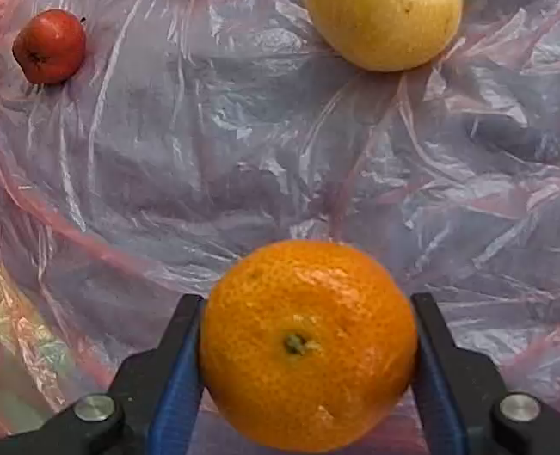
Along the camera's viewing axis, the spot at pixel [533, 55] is 150 mm out.
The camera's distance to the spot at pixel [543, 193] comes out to 139 mm.
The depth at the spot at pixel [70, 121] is 199 mm.
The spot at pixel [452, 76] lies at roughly 158 mm from the camera.
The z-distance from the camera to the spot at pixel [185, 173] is 176 mm.
